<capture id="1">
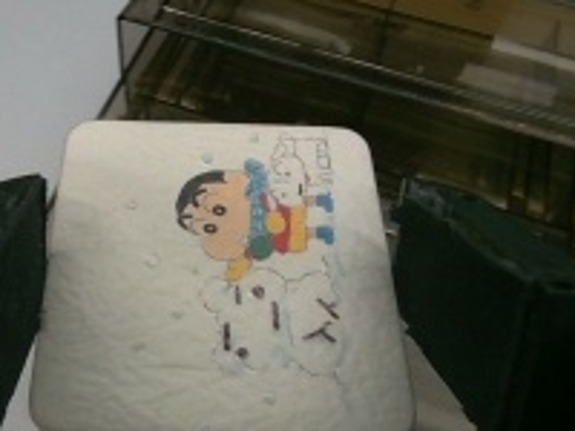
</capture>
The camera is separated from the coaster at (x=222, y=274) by 91 mm.
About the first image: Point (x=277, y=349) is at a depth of 88 mm.
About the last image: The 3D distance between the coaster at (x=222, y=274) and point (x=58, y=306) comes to 24 mm.
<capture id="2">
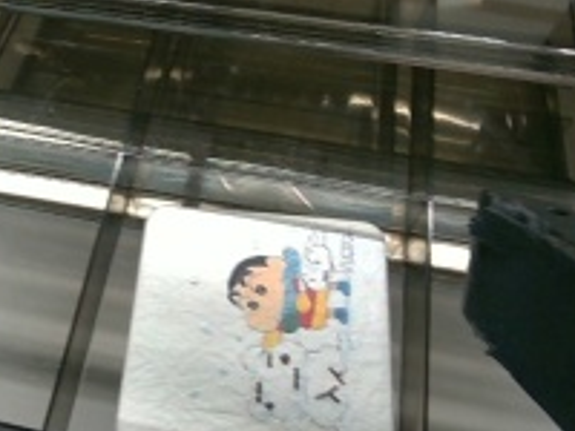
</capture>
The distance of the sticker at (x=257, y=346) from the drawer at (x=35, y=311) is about 106 mm.
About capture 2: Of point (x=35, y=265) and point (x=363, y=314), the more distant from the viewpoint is point (x=35, y=265).
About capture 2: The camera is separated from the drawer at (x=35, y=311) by 209 mm.
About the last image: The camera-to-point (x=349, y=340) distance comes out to 143 mm.
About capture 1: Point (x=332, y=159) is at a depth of 102 mm.
